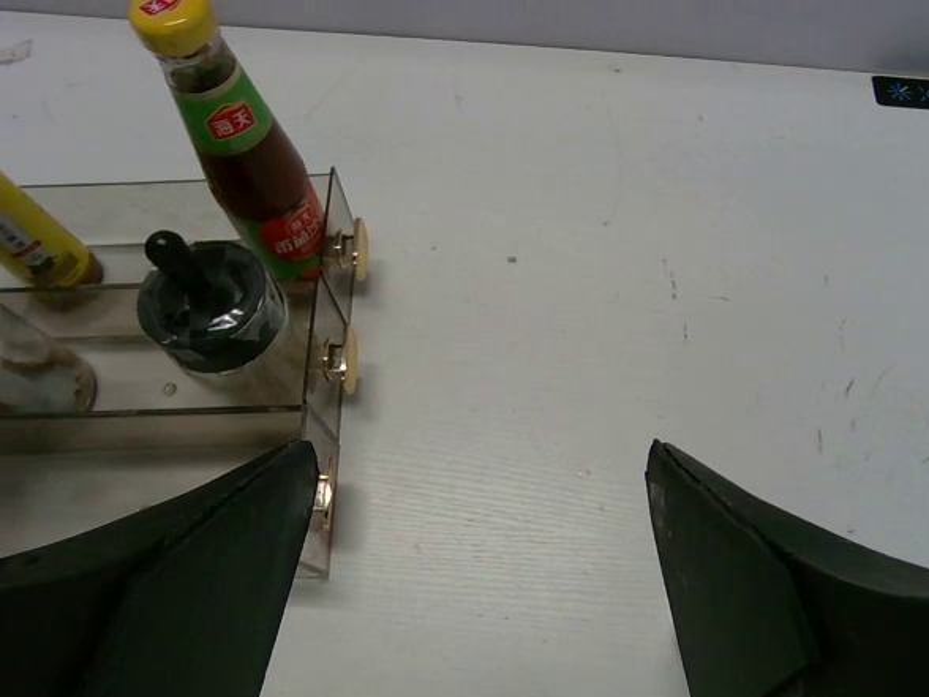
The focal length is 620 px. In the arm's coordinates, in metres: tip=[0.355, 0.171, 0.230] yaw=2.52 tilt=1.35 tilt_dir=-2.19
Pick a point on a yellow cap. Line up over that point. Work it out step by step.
Yellow cap: at (174, 27)
Where the gripper would land: (505, 590)
Error right in the picture ≈ -0.130 m
Error up in the picture ≈ 0.191 m
Picture right, in the arm's axes = (cos(yaw), sin(yaw)) = (cos(2.52), sin(2.52)) = (-0.813, 0.582)
Picture up, in the arm's axes = (-sin(yaw), cos(yaw)) = (-0.582, -0.813)
Move = error right · picture right + error up · picture up = -0.130 · (-0.813, 0.582) + 0.191 · (-0.582, -0.813) = (-0.005, -0.231) m
New position = tip + move = (0.355, 0.171) + (-0.005, -0.231) = (0.350, -0.060) m
Length of the move = √((-0.005)² + (-0.231)²) = 0.231 m
Lined up to begin with (within 0.02 m)? 0.231 ≥ 0.02, so no
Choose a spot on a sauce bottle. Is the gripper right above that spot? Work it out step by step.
Sauce bottle: at (258, 177)
Where the gripper would land: (505, 590)
Error right in the picture ≈ -0.125 m
Error up in the picture ≈ 0.186 m
Picture right, in the arm's axes = (cos(yaw), sin(yaw)) = (cos(2.52), sin(2.52)) = (-0.813, 0.582)
Picture up, in the arm's axes = (-sin(yaw), cos(yaw)) = (-0.582, -0.813)
Move = error right · picture right + error up · picture up = -0.125 · (-0.813, 0.582) + 0.186 · (-0.582, -0.813) = (-0.007, -0.224) m
New position = tip + move = (0.355, 0.171) + (-0.007, -0.224) = (0.348, -0.053) m
Length of the move = √((-0.007)² + (-0.224)²) = 0.224 m
Lined up (within 0.02 m)? 0.224 ≥ 0.02, so no
